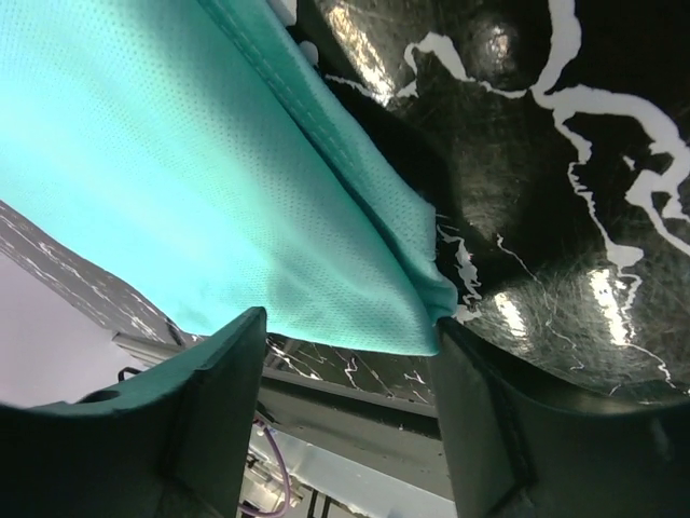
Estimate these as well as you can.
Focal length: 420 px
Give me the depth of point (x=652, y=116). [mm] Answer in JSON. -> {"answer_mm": 70}
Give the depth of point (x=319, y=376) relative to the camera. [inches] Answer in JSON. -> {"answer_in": 10.8}
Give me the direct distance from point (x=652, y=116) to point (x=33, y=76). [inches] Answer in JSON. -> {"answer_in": 6.2}
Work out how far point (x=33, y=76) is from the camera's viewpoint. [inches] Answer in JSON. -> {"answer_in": 4.9}
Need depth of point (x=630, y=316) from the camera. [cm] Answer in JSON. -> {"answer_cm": 10.5}
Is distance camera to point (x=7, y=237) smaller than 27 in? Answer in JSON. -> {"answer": true}
